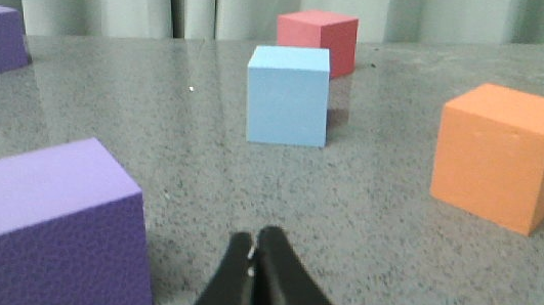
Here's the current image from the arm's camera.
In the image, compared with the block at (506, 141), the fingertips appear lower.
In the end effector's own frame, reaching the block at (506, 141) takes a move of 133 mm to the right, 32 mm down and 160 mm forward.
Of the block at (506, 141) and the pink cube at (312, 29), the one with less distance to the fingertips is the block.
